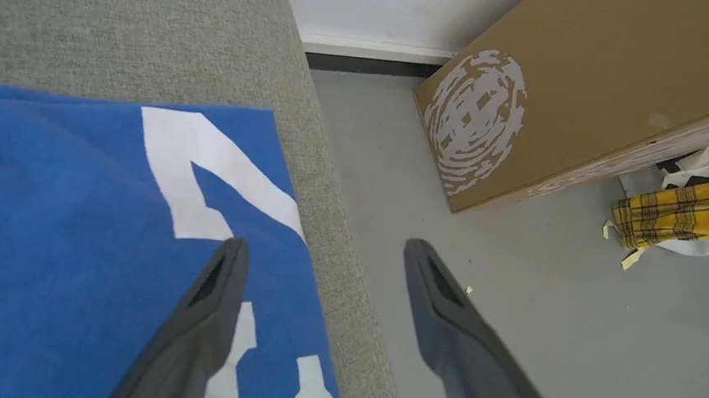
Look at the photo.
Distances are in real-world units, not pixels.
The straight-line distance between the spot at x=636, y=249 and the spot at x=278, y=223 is 41 in.
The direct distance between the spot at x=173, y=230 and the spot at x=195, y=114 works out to 2 in.
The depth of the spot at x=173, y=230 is 6 in.
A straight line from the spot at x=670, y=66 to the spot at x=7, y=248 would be 23 in long.
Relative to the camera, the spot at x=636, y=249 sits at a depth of 38 in.
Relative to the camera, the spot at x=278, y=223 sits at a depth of 7 in.
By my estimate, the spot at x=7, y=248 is 5 in from the camera.
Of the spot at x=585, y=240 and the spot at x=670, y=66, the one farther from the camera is the spot at x=585, y=240.
